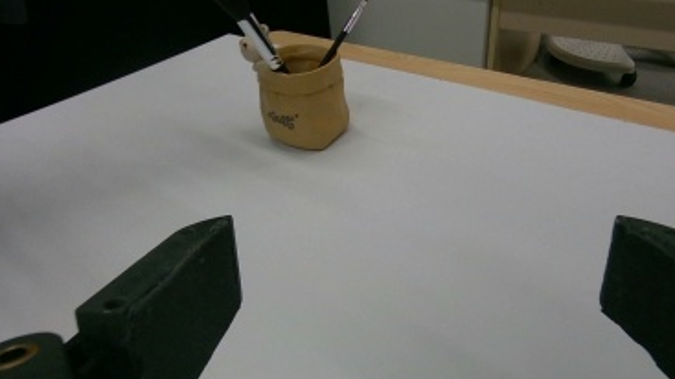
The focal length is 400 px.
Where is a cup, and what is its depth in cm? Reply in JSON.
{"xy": [304, 109], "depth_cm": 34.9}
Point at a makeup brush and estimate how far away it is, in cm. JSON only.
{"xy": [236, 8], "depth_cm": 30.4}
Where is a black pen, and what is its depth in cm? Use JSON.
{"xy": [359, 10], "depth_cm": 34.9}
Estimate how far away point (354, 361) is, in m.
0.219
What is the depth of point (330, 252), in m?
0.280
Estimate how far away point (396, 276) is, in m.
0.260
